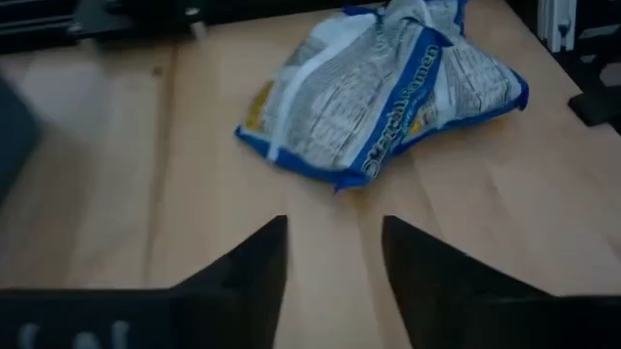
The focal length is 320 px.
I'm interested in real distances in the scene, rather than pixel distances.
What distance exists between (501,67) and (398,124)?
8.5 cm

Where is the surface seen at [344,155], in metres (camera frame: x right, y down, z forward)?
(0.020, -0.011, 0.182)

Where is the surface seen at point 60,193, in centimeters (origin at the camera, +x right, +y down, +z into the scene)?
(-17.7, 1.3, 22.3)

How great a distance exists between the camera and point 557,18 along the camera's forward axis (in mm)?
266

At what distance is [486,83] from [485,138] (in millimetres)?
42

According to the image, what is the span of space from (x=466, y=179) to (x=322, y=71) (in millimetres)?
120

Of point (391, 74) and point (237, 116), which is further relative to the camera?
point (237, 116)

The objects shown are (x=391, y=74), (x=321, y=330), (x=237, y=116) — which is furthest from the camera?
(x=237, y=116)

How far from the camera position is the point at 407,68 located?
0.207 metres

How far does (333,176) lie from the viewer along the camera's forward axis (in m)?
0.192

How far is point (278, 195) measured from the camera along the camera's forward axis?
0.214 metres

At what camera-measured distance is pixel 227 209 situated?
21.0 cm

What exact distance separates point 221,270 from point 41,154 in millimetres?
259

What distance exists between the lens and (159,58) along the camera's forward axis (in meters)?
0.298

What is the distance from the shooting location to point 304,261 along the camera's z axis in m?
0.188

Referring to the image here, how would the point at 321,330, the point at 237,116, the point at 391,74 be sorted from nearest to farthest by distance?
1. the point at 321,330
2. the point at 391,74
3. the point at 237,116

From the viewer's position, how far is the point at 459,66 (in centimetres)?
21.0

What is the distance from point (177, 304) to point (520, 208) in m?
0.222

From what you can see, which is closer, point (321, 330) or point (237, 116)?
point (321, 330)

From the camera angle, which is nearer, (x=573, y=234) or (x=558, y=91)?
(x=573, y=234)

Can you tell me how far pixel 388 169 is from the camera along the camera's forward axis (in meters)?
0.220

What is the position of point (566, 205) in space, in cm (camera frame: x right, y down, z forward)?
(16.4, 2.0, 19.9)

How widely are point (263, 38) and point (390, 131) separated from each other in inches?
7.12
